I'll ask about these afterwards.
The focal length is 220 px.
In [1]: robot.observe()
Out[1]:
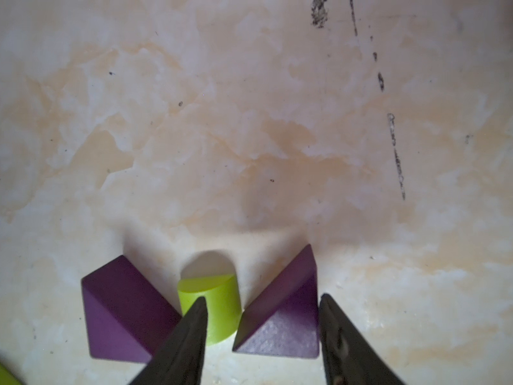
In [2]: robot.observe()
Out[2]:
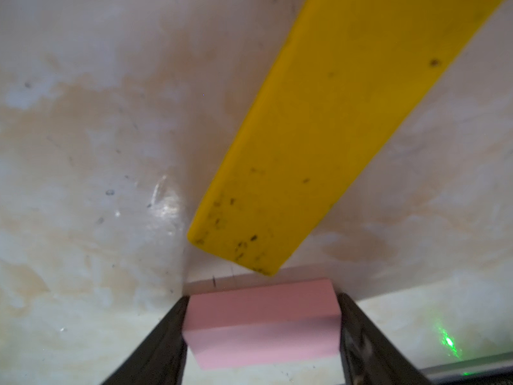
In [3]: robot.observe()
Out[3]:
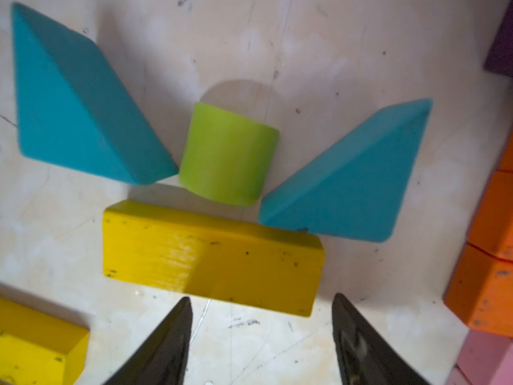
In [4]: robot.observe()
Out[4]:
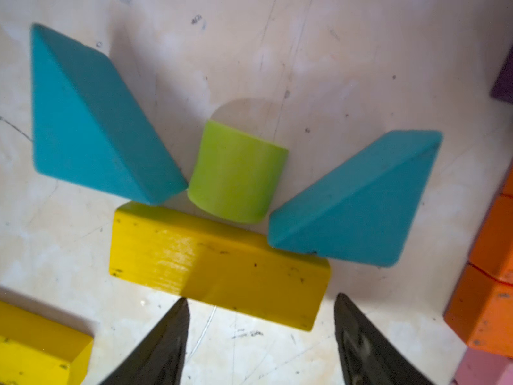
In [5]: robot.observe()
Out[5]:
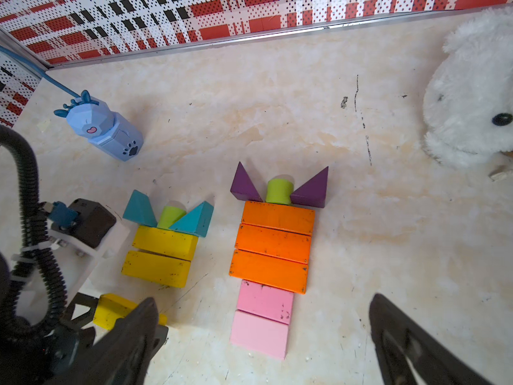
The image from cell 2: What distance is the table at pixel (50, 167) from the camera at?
around 6.8 cm
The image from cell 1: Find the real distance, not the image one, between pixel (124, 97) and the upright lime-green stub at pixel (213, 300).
around 11.9 cm
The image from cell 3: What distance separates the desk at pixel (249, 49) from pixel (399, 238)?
around 9.8 cm
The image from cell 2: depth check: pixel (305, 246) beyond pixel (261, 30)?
yes
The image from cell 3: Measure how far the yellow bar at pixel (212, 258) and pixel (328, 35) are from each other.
around 9.2 cm
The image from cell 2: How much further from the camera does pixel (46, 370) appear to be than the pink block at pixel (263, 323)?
around 4.0 cm
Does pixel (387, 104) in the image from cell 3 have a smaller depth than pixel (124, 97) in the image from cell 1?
yes
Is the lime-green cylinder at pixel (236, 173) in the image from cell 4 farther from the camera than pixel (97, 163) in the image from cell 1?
no
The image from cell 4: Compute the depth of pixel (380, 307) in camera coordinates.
around 10.4 cm
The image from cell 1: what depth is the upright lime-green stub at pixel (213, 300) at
around 11.6 cm
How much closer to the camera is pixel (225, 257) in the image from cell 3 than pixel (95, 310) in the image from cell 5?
17.1 cm
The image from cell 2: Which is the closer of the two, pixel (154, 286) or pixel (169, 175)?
pixel (169, 175)
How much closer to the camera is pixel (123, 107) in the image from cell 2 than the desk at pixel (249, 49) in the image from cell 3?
2.4 cm
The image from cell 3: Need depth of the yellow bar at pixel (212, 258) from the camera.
around 8.8 cm
